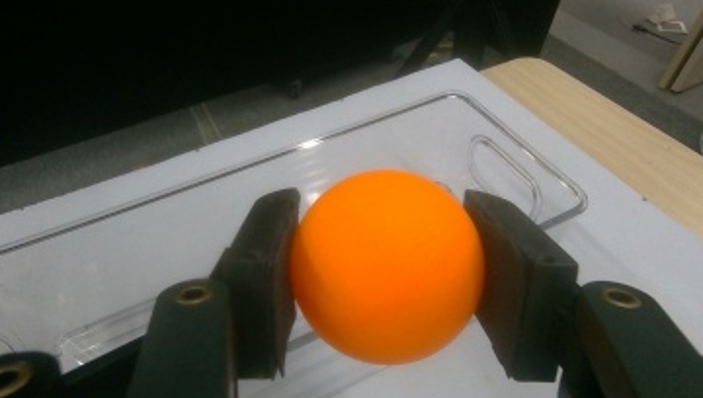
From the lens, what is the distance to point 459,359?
0.216 metres

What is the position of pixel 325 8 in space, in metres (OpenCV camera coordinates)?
(-0.072, -0.514, 1.134)

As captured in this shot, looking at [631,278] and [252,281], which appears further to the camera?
[631,278]

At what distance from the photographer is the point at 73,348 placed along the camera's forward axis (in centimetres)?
22.2

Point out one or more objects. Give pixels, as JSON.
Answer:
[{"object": "orange ball", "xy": [387, 264]}]

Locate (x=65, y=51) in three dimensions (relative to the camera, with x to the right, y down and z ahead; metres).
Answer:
(-0.636, -0.328, 0.915)

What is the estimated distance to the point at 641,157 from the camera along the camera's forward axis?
340 millimetres

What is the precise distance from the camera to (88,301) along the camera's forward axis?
0.720 feet

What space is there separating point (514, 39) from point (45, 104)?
130.9 cm

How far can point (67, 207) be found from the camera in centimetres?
28.9

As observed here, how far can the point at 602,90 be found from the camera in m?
1.503

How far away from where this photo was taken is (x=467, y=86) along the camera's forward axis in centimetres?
37.2

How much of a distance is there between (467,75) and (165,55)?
888mm

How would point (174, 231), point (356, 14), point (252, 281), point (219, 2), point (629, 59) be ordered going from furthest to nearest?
1. point (629, 59)
2. point (356, 14)
3. point (219, 2)
4. point (174, 231)
5. point (252, 281)

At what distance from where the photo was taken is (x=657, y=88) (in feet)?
4.912

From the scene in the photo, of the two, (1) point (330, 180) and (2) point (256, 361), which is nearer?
(2) point (256, 361)

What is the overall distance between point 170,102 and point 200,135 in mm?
251

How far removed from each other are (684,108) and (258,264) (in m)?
1.786
